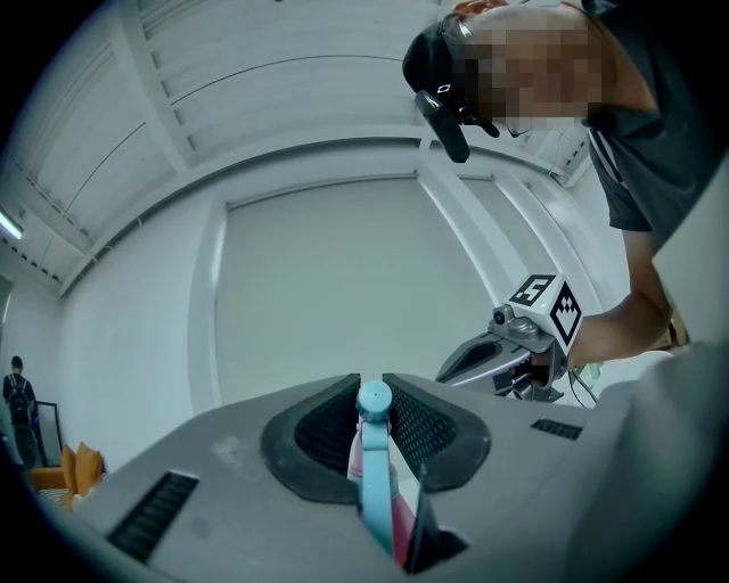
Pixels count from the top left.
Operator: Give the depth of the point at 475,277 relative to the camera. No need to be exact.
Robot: The distance between the camera and the point at 475,277 comes out to 89 centimetres.
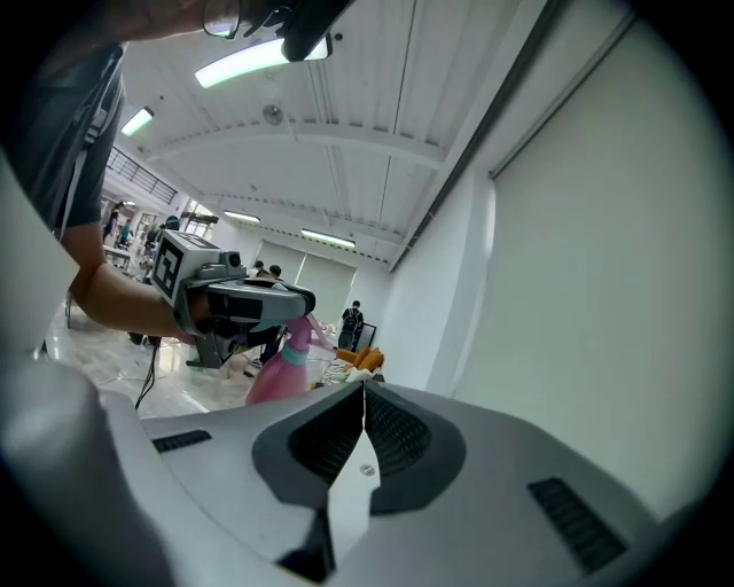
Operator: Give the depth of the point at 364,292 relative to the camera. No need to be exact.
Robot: The distance between the camera and the point at 364,292 comes out to 420 centimetres.
